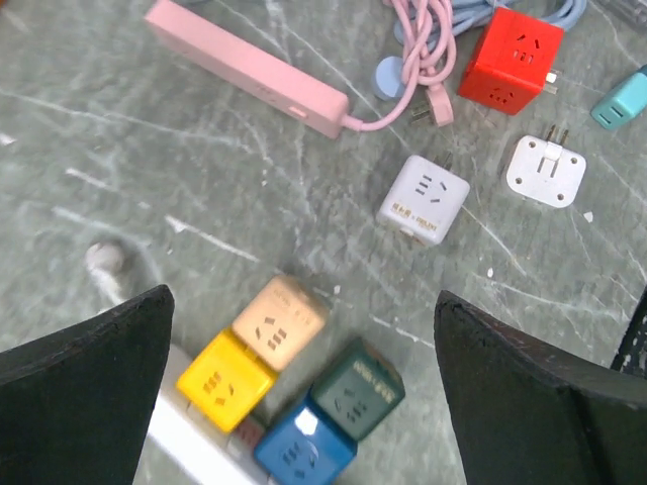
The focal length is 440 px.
If you slide a card upward over the picture from the bottom, which of the white power strip at pixel column 210, row 454 or the pink socket block at pixel column 249, row 68 disappears sooner?
The white power strip.
Which way should the camera pan to bring the white power strip at pixel column 210, row 454 to the middle of the frame: right or left?
Left.
